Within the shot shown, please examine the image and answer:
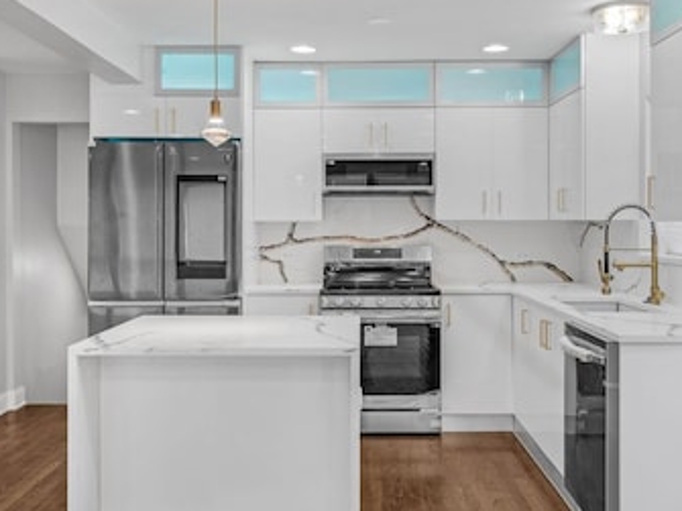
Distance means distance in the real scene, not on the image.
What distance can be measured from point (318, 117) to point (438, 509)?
8.64ft

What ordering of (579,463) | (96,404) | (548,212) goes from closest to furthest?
(96,404) < (579,463) < (548,212)

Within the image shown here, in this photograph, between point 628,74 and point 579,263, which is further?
point 579,263

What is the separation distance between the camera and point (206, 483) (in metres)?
2.96

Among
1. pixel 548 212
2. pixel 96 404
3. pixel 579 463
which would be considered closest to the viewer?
pixel 96 404

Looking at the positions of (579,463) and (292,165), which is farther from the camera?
(292,165)

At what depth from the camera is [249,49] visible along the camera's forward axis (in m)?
4.98

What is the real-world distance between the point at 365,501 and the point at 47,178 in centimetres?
361

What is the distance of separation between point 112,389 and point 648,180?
286 centimetres

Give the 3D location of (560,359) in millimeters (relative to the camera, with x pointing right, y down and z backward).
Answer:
(1041, 489, -3801)

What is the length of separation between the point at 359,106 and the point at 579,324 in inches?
94.9

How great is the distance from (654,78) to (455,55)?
1.87 metres

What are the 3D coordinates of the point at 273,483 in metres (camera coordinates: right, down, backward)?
(-0.24, 0.83, -2.95)

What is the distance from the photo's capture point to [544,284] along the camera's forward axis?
5512 mm

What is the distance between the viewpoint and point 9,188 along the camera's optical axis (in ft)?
18.4

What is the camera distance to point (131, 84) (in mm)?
4946

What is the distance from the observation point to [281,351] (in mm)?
2752

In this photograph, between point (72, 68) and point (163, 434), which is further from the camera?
point (72, 68)

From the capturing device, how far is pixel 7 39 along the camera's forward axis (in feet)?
15.0

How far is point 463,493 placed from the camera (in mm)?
3970

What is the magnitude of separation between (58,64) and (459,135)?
2.67m

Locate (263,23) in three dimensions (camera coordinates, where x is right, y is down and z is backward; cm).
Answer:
(-42, -126, -431)

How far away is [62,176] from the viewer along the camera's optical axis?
19.9ft
